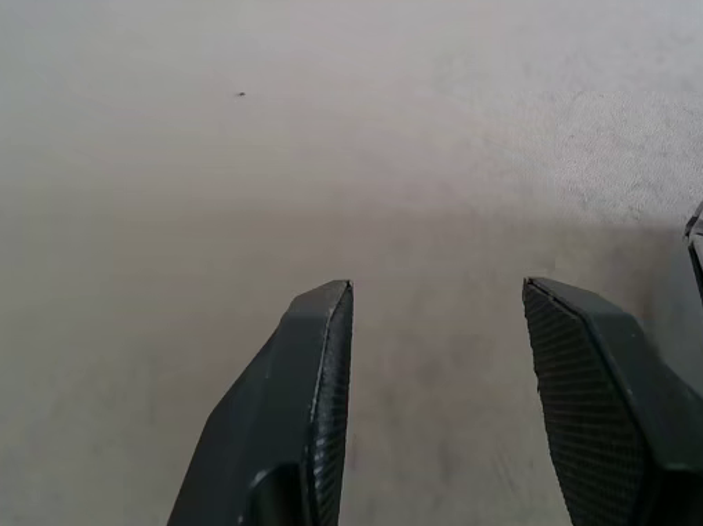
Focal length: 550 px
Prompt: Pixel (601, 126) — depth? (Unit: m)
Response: 0.182 metres

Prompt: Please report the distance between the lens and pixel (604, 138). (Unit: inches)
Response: 7.0 inches

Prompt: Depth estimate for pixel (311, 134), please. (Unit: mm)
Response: 184 millimetres

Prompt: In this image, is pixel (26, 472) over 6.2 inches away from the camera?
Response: no

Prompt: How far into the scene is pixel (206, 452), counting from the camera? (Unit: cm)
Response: 6.5 centimetres

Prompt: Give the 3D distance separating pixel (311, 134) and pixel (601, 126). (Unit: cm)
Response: 10.0 centimetres

